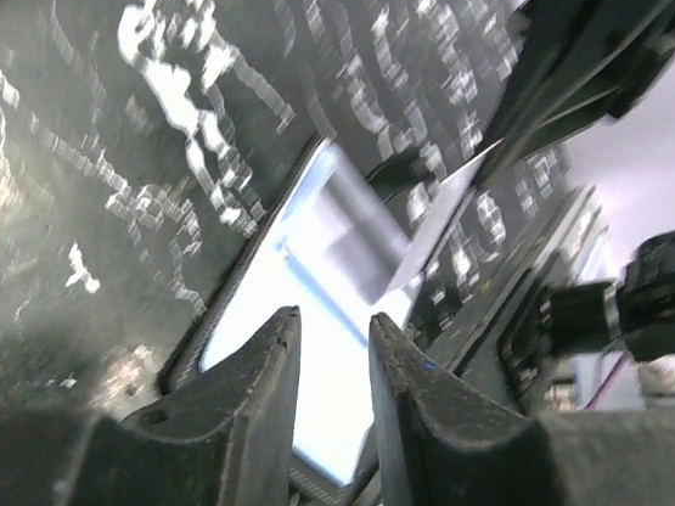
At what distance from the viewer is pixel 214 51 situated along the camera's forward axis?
0.236 metres

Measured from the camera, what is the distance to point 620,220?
68.1 cm

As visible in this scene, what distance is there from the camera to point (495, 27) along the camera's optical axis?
53.4 cm

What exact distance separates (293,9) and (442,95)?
15.9cm

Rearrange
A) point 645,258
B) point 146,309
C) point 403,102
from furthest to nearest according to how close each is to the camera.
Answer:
point 645,258
point 403,102
point 146,309

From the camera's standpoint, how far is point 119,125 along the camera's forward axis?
0.193 meters

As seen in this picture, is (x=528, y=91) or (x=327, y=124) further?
(x=327, y=124)

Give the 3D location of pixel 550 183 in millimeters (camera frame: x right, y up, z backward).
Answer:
(232, 76, -570)

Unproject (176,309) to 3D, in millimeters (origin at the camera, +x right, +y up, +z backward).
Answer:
(-60, -21, -196)

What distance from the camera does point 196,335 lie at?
0.200 meters

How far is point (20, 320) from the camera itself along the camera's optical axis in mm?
155

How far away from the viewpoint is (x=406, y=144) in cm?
34.9

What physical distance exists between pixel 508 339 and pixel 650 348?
0.331 feet

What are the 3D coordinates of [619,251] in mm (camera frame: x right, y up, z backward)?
(380, 2, -700)

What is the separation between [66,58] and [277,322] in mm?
127

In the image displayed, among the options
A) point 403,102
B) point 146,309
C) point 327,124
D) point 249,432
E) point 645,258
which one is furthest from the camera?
point 645,258

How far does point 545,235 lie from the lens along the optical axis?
1.759 feet

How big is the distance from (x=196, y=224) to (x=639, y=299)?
336mm

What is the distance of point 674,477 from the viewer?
3.1cm

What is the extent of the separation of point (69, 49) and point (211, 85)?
60mm

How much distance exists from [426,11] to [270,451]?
0.403m

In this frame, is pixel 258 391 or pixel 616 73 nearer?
pixel 258 391

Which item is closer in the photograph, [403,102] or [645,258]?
[403,102]
